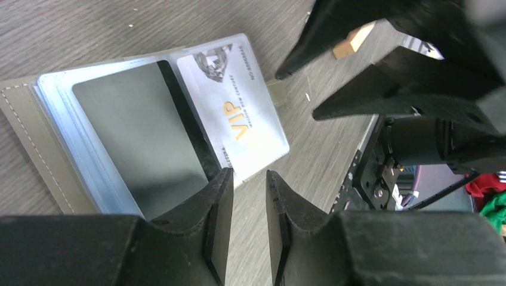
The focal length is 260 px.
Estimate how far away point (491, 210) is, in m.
0.58
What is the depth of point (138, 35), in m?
0.16
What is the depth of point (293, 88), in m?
0.24
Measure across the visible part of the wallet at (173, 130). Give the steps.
True size ≈ 14.7 cm
Opposite edges: (31, 159), (275, 110)
Apparent size = sqrt((275 - 31)^2 + (159 - 110)^2) = 249 px
